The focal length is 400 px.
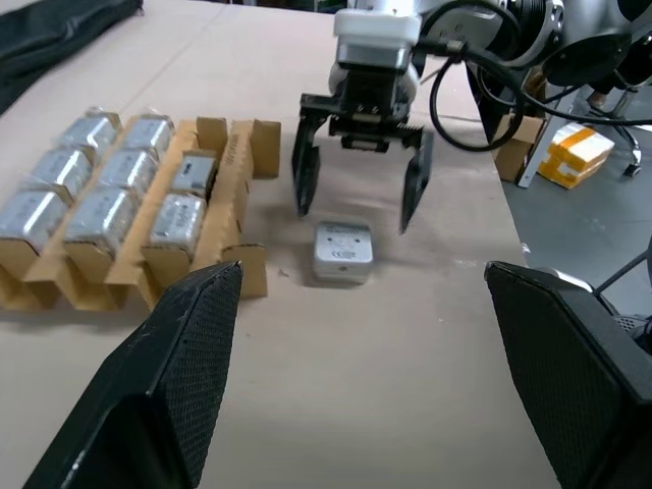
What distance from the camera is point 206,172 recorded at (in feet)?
0.888

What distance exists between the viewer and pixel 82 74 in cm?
46.5

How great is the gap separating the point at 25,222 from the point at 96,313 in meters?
0.066

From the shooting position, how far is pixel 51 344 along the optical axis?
0.221 meters

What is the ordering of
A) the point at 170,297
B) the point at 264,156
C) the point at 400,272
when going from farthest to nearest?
the point at 264,156, the point at 400,272, the point at 170,297

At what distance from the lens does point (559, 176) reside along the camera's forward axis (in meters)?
1.508

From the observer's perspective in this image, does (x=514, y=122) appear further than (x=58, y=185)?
Yes

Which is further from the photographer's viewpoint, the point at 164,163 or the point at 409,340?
the point at 164,163

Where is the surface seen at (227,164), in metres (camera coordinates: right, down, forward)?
(-0.073, -0.060, 0.298)

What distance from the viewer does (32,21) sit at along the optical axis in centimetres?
46.2

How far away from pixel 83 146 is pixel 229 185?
0.112 meters

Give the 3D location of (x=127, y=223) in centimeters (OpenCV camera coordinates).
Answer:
(-12.1, -1.3, 24.3)

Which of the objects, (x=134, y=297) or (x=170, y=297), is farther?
(x=134, y=297)

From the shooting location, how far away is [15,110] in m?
0.399

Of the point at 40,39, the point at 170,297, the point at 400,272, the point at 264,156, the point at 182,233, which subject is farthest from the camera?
the point at 40,39

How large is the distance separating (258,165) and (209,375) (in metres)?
0.287

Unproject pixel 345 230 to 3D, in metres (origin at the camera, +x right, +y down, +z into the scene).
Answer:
(0.014, -0.010, 0.277)

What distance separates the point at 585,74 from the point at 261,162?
274mm

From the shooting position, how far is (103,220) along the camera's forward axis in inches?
9.09

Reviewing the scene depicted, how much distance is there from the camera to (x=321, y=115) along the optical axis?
27.5 cm

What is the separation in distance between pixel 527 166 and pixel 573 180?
21.0 cm

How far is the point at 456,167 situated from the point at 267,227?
0.642ft

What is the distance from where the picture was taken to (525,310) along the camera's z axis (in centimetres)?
8.4
